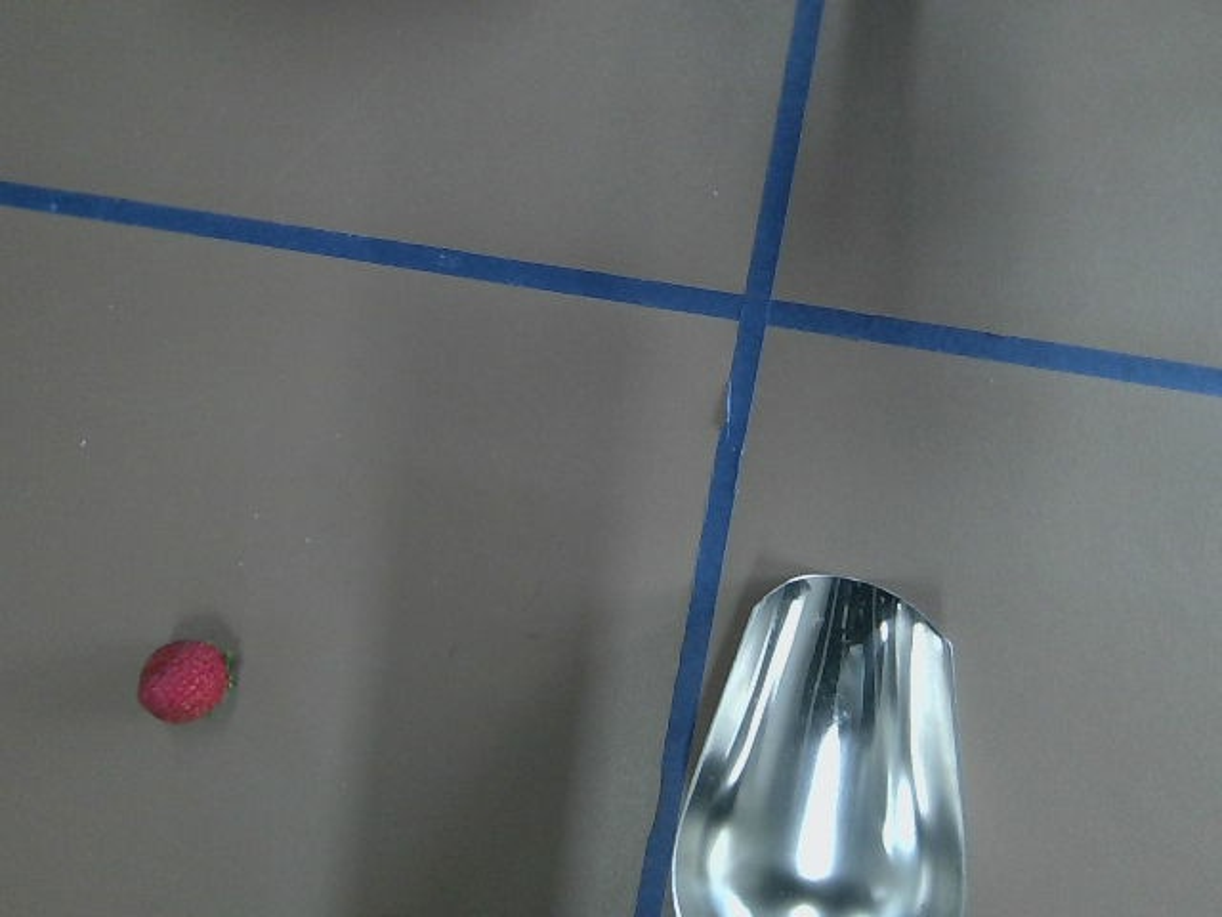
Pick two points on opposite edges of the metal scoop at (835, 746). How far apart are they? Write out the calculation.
Physical size ≈ 9.1 cm
Opposite edges: (703, 746), (957, 746)
Size in the image = 957 - 703 = 254 px
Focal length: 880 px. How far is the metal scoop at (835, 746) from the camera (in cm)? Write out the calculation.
Depth = focal length * physical size / size in the image = 880 * 9.1 / 254 = 31.5 cm
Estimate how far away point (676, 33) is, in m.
0.336
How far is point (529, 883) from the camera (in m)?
0.343
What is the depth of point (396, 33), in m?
0.346
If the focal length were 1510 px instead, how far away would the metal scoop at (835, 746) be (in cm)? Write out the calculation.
Depth = focal length * physical size / size in the image = 1510 * 9.1 / 254 = 54.1 cm
